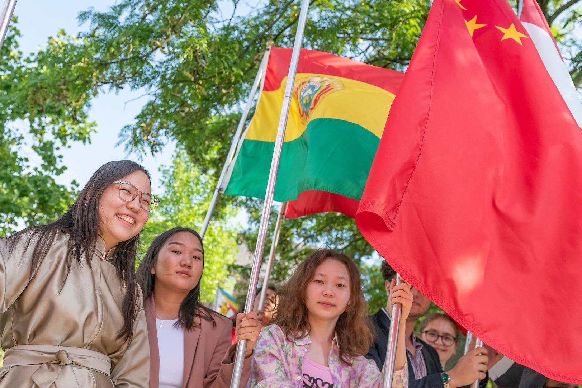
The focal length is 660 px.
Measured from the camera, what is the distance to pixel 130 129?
9.37m

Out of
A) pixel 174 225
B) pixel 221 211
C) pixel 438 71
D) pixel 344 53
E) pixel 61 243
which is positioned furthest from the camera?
pixel 174 225

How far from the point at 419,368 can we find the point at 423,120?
5.44 feet

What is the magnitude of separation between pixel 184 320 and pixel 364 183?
1809 mm

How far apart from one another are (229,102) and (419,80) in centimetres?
606

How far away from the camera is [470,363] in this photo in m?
3.73

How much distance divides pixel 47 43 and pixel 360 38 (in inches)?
240

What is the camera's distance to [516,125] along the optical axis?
3.47 metres

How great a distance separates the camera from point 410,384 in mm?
3718

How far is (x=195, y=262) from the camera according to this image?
12.4ft

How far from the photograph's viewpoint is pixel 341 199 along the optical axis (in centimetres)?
531

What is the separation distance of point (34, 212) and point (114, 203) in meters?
8.10

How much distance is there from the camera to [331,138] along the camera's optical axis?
15.8 ft

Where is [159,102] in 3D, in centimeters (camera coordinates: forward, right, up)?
(922, -186, 129)

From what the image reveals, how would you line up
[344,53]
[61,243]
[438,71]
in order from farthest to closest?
[344,53] > [438,71] > [61,243]

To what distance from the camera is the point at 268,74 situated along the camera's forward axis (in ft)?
18.1

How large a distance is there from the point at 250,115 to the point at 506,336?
6425 millimetres

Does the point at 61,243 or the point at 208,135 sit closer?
the point at 61,243

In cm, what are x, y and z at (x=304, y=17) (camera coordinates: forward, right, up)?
(379, 8, 102)

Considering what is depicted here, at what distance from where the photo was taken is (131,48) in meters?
8.18

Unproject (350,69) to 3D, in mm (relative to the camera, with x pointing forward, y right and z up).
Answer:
(5273, 476, 996)

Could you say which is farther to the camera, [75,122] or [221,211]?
[221,211]
